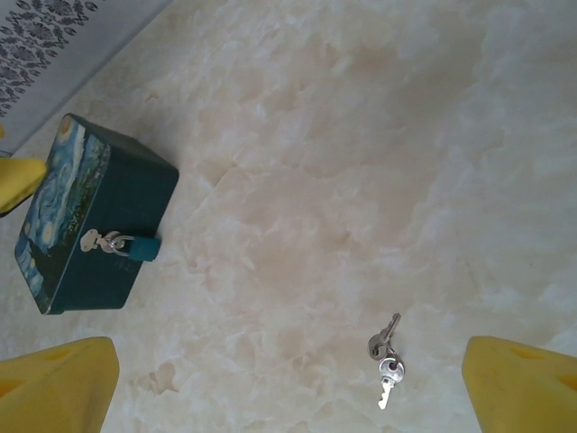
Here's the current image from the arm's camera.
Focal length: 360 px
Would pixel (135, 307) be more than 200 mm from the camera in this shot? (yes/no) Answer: yes
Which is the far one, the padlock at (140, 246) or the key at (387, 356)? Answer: the padlock
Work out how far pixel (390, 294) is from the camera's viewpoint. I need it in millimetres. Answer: 216 mm
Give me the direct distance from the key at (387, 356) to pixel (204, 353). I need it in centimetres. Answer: 16.2 cm
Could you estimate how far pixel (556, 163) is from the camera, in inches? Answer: 7.0 in
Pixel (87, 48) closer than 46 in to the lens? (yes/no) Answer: yes
